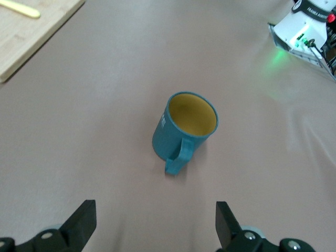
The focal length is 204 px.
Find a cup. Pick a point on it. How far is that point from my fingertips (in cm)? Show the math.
Where the fingertips would meet: pixel (156, 205), depth: about 16.4 cm
Cup: pixel (181, 131), depth: about 26.8 cm
Forward = object depth - fingertip depth = 26.8 - 16.4 = 10.4 cm
Right of the fingertips: about 2.6 cm
Down from the fingertips: about -5.8 cm
Distance = sqrt(forward^2 + right^2 + down^2) = sqrt(10.4^2 + 2.6^2 + (-5.8)^2) = 12.2 cm
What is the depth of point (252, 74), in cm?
59.1
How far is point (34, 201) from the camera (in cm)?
25.0
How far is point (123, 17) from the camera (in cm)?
53.8
